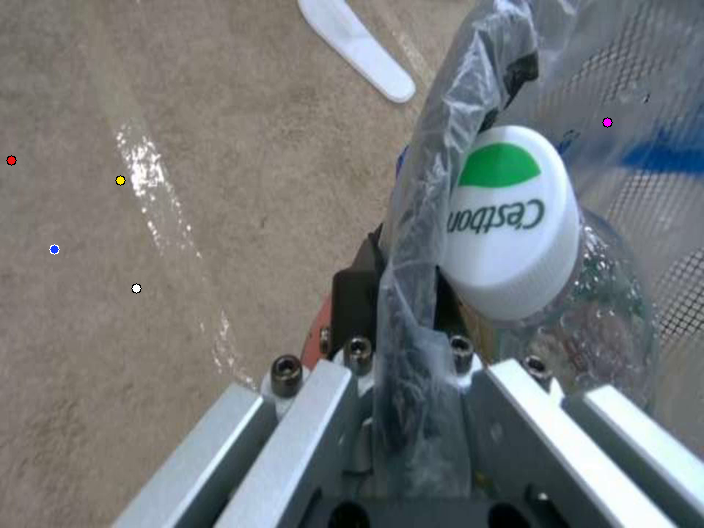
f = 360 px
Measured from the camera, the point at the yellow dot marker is 17.4 in away.
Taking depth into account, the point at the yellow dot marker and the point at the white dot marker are 4.6 in apart.
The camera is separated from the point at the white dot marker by 15.8 in.
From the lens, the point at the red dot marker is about 16.0 in away.
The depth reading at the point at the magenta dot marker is 6.5 in.
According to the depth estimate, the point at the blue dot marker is 15.3 in from the camera.
